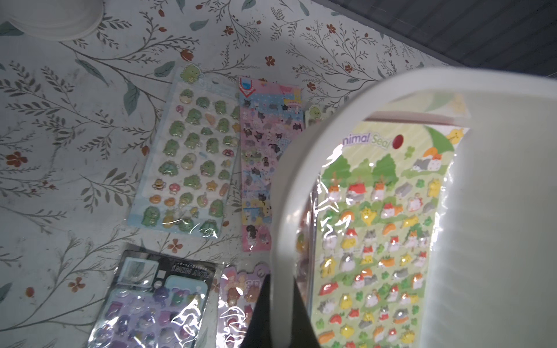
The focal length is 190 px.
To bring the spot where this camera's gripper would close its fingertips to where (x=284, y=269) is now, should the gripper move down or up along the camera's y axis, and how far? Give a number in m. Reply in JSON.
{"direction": "up", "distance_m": 0.022}

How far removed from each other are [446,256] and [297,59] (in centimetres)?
30.0

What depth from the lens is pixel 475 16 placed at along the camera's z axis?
392mm

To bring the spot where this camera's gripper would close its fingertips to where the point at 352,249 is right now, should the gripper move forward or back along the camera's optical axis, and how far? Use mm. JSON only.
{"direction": "forward", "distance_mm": 21}

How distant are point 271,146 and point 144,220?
0.170m

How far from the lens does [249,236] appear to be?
240 millimetres

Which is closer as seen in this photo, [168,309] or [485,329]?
[485,329]

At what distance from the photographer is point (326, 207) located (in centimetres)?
10.7

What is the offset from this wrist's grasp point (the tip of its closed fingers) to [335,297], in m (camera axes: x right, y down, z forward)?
(0.035, 0.021, 0.024)

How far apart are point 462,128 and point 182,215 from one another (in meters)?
0.255

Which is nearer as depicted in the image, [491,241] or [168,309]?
[491,241]

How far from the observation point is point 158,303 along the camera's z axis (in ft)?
0.659

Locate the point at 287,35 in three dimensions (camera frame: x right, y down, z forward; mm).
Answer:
(15, -210, 317)

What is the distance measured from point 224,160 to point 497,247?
0.245 metres

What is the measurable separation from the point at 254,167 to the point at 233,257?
10.6cm

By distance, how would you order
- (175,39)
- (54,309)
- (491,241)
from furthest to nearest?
(175,39) > (54,309) > (491,241)

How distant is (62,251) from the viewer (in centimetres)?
18.6

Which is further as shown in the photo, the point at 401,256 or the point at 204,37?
the point at 204,37

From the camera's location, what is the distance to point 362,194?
0.111 meters

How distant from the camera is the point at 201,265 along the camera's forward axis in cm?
21.8

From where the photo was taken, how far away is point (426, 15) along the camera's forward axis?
40.0cm

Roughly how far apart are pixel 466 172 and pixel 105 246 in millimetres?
312

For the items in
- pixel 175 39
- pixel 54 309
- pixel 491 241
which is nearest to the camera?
pixel 491 241

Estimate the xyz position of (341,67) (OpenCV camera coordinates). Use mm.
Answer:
(110, -173, 341)

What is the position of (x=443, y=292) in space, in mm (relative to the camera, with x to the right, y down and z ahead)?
(119, 80, 140)

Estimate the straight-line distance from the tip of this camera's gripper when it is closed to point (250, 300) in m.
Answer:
0.162

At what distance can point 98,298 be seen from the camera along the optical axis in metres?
0.188
